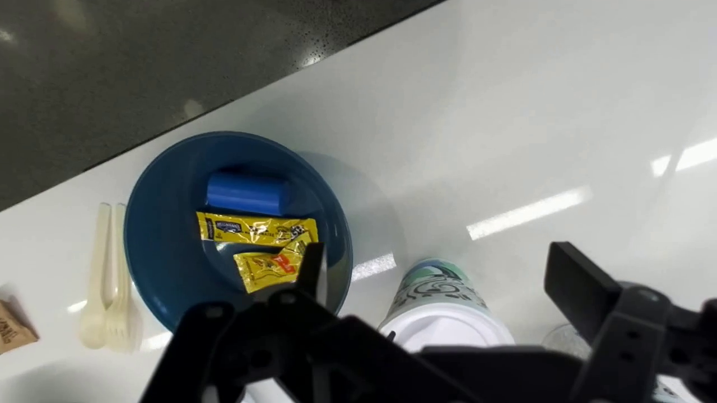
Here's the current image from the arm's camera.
From the camera, how far is the round white lid located at (448, 325)?
1: 243 millimetres
2: 1085 millimetres
3: 514 millimetres
=> 1
Say which is more distant from the camera: pixel (7, 82) or pixel (332, 259).
1: pixel (7, 82)
2: pixel (332, 259)
=> 1
Is pixel (554, 269) in front of pixel (204, 290), as seen from the camera?
1: No
2: Yes
=> 2
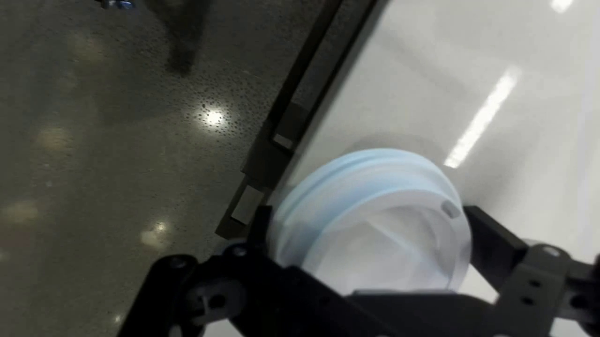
From the camera, how far is pixel (506, 307)?
1: 174 millimetres
2: 382 millimetres
3: 80 millimetres
4: 36 millimetres
=> 3
Say which is more distant from the camera: pixel (180, 92) or the white lid located at (370, 229).
1: the white lid located at (370, 229)
2: pixel (180, 92)
=> 2
Is pixel (523, 80) in front of pixel (77, 55), as seen from the camera?
1: Yes
2: No
=> 1
